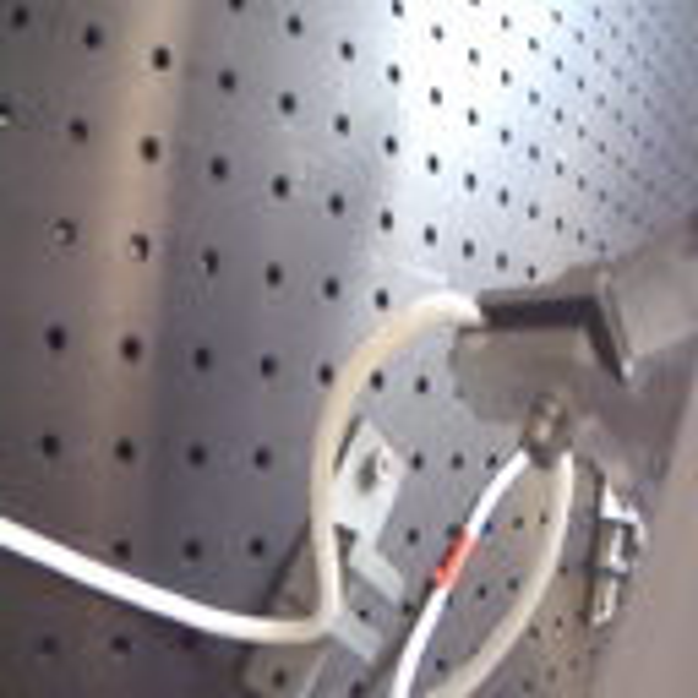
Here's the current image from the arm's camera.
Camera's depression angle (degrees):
55
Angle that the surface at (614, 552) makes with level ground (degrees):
4
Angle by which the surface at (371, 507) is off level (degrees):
1
